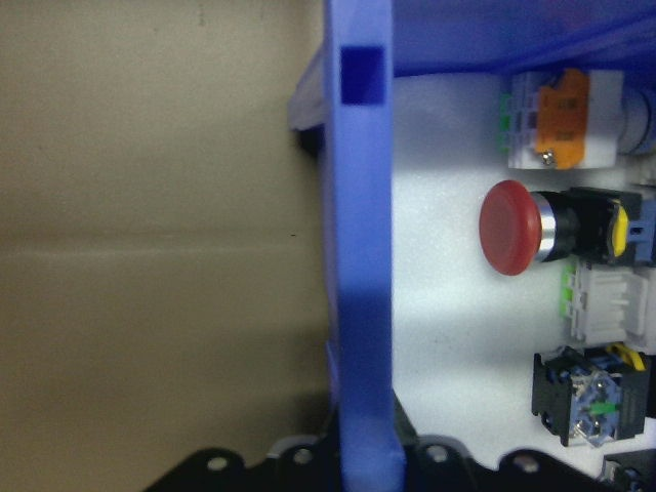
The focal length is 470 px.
Query: Is it more than 4.2 in from the camera to the spot at (52, 251)?
Result: Yep.
Query: Is it more than 5.4 in from the camera to the spot at (22, 417)?
Result: Yep.
Query: Is it more than 20 in from the camera to the spot at (241, 133)?
Result: Nope.
Query: Is it more than 4 in from the camera to the spot at (591, 138)?
Result: Yep.
